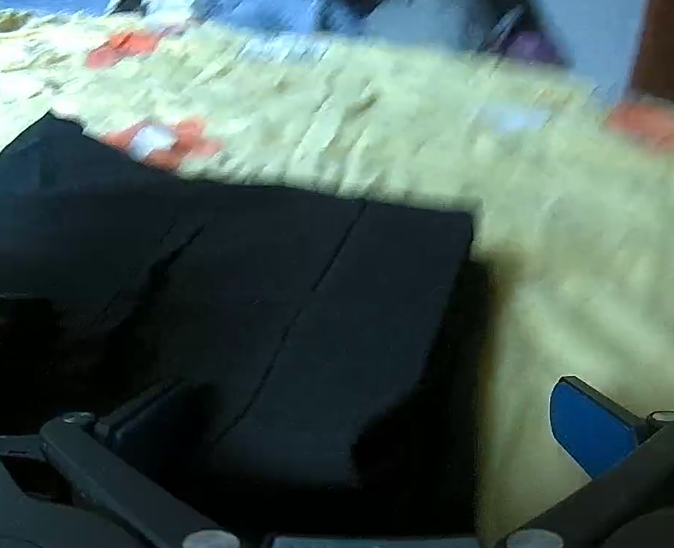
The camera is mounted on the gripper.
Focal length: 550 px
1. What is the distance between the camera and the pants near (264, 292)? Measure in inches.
6.8
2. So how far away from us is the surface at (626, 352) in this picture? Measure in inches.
7.7
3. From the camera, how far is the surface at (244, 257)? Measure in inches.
7.3
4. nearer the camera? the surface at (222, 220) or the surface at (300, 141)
surface at (222, 220)
